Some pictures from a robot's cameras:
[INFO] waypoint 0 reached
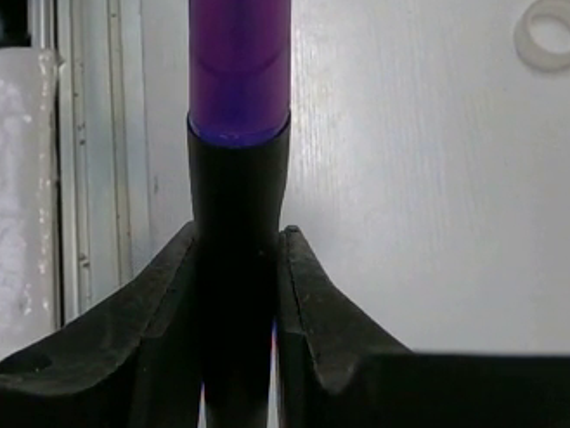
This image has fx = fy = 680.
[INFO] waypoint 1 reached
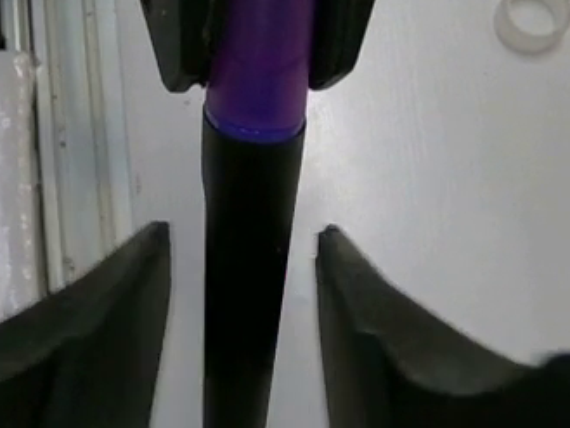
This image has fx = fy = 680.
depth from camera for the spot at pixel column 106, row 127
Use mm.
The camera is 485 millimeters from the spot at pixel column 106, row 127.

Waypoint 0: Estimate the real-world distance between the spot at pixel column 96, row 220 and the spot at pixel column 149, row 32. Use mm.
Straight line: 145 millimeters.

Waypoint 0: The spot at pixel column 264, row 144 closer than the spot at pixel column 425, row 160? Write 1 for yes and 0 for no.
1

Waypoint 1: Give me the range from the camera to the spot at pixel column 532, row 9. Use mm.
That's 493 millimeters.

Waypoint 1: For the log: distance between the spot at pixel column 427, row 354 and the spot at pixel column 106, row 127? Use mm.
approx 438 millimeters

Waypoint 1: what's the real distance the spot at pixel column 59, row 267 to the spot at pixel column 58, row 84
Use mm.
The distance is about 137 millimeters.

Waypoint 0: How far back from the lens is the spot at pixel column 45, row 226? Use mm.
I'd say 469 millimeters.

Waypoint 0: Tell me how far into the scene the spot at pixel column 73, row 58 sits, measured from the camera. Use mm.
I'd say 511 millimeters.

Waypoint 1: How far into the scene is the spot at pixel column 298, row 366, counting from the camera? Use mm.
Looks like 459 millimeters.

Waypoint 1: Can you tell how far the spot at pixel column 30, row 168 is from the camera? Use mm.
It's about 476 millimeters away.

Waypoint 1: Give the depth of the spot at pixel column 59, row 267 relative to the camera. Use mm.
That's 478 millimeters.

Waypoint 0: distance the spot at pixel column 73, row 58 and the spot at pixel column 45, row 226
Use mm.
Somewhere around 135 millimeters.

